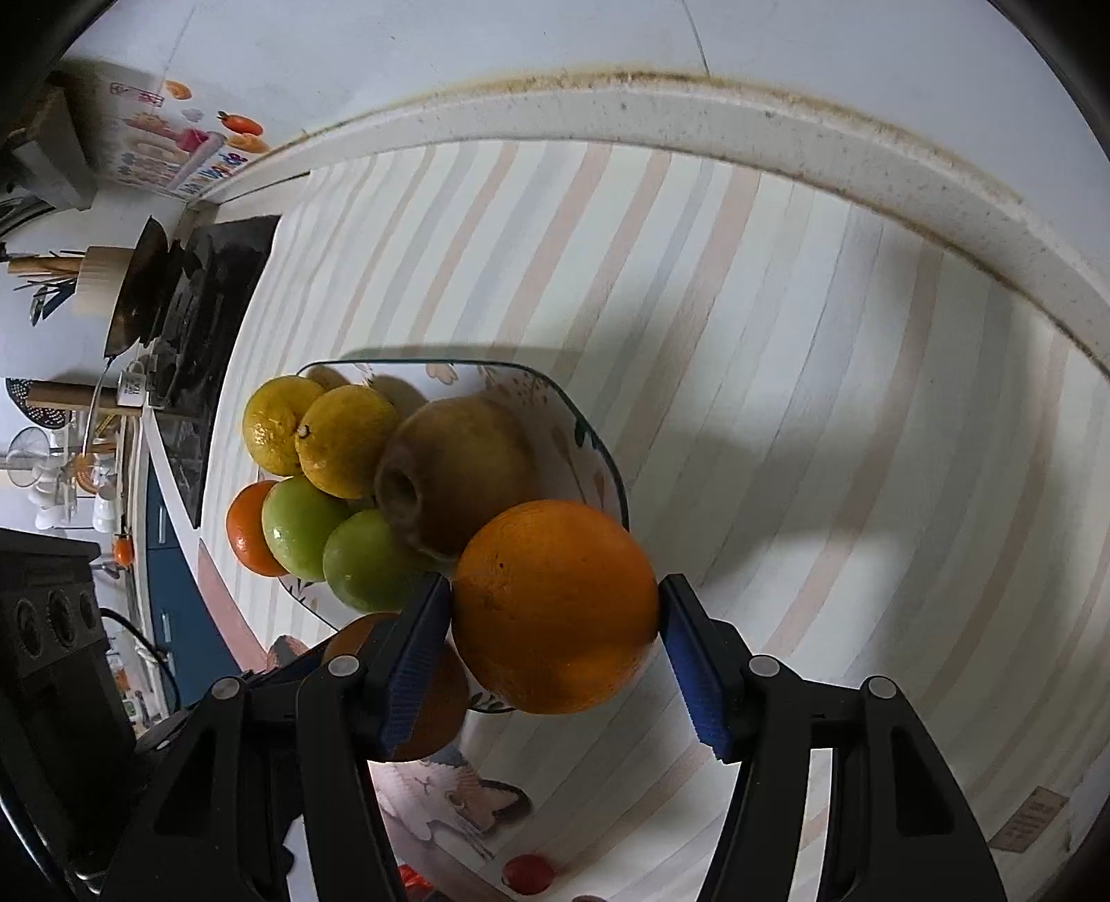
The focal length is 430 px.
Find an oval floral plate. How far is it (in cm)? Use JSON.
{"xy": [576, 465], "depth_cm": 16.9}
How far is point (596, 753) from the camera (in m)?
0.180
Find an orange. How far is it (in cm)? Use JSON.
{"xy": [556, 596], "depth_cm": 10.0}
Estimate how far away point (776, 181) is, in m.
0.147
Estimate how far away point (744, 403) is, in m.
0.158
